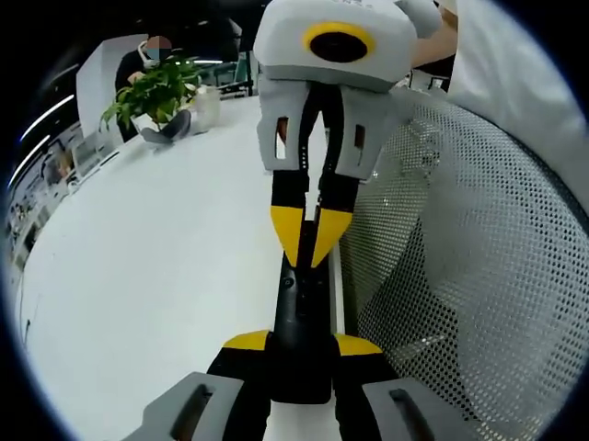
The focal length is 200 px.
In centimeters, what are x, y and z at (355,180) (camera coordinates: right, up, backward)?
(3.3, 3.6, -11.8)

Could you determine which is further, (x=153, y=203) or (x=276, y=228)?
(x=153, y=203)

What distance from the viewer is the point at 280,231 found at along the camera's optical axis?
0.13 meters

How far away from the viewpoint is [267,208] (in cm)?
22.1

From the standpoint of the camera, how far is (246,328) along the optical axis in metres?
0.13

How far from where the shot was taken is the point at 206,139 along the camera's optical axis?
1.386ft

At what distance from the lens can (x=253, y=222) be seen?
0.20 metres

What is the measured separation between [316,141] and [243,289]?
1.137 ft

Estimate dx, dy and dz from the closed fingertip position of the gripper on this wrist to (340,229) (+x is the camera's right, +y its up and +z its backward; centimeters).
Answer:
(2.7, 5.5, -0.5)

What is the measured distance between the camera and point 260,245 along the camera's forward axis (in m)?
0.18

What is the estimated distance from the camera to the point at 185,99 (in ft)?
1.40

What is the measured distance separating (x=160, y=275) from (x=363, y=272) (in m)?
0.20

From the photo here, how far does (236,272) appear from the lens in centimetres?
16.1

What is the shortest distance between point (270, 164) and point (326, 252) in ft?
0.23

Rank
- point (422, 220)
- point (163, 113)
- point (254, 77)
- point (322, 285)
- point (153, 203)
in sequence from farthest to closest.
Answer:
1. point (254, 77)
2. point (163, 113)
3. point (153, 203)
4. point (422, 220)
5. point (322, 285)

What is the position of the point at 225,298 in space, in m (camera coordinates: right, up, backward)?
(-0.064, -0.050, -0.144)

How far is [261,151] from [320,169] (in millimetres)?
188

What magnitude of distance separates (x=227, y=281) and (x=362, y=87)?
0.18 meters

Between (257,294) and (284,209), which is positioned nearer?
(284,209)

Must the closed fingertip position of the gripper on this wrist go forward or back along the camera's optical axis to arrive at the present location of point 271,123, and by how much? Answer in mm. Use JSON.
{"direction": "back", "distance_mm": 20}

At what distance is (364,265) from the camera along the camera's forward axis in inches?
7.26

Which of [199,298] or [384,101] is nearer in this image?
[384,101]

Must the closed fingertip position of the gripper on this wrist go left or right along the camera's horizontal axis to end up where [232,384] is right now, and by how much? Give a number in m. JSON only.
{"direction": "left", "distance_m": 0.023}

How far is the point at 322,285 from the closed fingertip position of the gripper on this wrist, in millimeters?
26

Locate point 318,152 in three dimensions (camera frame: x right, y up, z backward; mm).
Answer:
(27, 153, -333)

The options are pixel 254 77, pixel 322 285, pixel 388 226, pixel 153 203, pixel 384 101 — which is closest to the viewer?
pixel 384 101

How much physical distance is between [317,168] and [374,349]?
10.31 inches
